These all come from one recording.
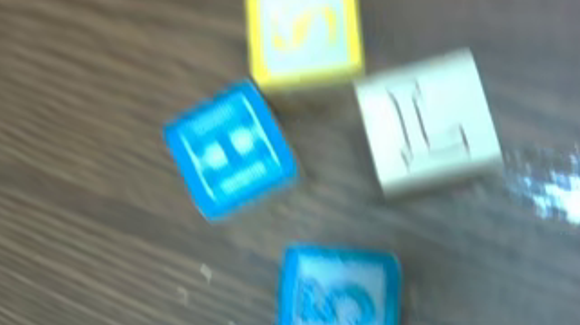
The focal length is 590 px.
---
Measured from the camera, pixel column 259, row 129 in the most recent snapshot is 0.166 metres away.
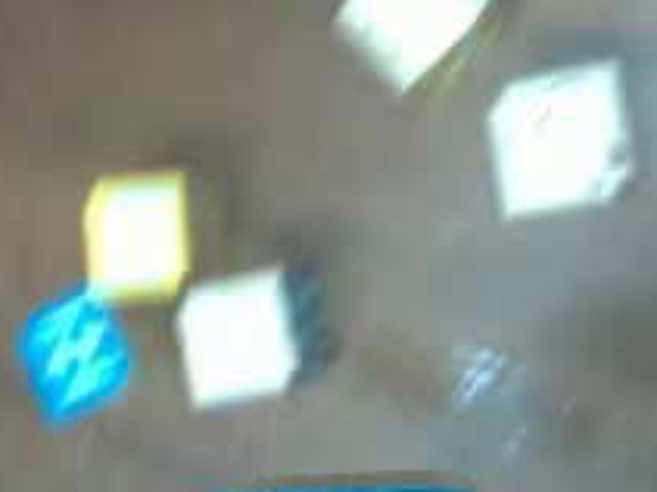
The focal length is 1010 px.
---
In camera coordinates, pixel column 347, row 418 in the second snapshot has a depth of 0.309 metres.
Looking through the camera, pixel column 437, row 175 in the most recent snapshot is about 0.301 metres away.
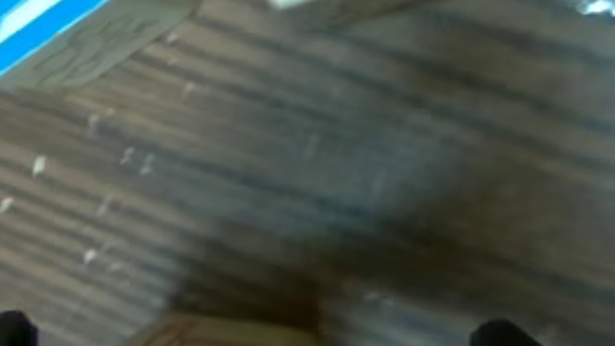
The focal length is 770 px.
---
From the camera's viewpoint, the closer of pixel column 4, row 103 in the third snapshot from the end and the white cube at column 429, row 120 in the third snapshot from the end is the white cube at column 429, row 120 in the third snapshot from the end.
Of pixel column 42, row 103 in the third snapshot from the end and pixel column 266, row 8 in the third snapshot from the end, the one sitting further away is pixel column 42, row 103 in the third snapshot from the end.
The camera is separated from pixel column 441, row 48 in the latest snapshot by 0.127 metres.
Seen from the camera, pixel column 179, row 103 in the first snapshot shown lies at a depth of 0.206 metres.
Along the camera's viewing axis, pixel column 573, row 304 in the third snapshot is 0.127 metres out.
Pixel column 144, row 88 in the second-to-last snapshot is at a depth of 0.332 metres.
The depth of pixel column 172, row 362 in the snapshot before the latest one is 0.327 metres.
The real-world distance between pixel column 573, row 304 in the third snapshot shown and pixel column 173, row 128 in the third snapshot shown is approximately 0.074 metres.
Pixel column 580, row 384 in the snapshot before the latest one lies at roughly 0.287 metres from the camera.
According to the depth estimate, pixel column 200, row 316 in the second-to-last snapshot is 0.292 metres from the camera.
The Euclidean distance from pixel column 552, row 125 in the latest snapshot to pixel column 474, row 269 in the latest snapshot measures 0.027 metres.
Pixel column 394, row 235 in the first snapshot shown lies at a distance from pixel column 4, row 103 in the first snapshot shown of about 0.155 metres.
